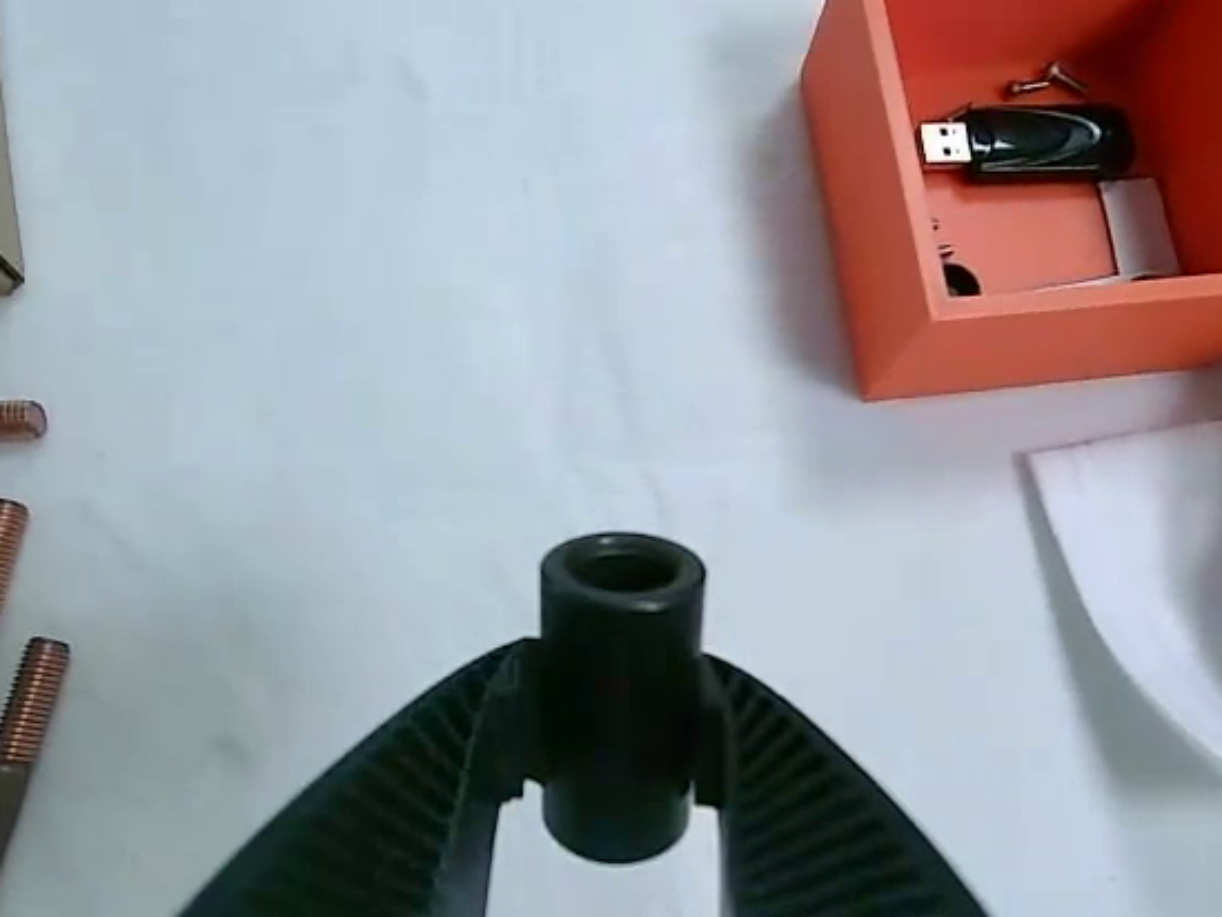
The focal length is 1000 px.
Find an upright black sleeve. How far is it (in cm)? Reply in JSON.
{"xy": [624, 604], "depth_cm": 11.9}
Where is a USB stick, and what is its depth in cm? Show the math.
Pixel: (1027, 141)
Edges: (1025, 107), (1025, 176)
Size in the image = 176 - 107 = 69 px
True size: about 1.9 cm
Distance from the camera = focal length * true size / size in the image = 1000 * 1.9 / 69 = 27.5 cm
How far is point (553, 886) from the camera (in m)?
0.229
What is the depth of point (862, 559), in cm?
25.4
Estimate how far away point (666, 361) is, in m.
0.263
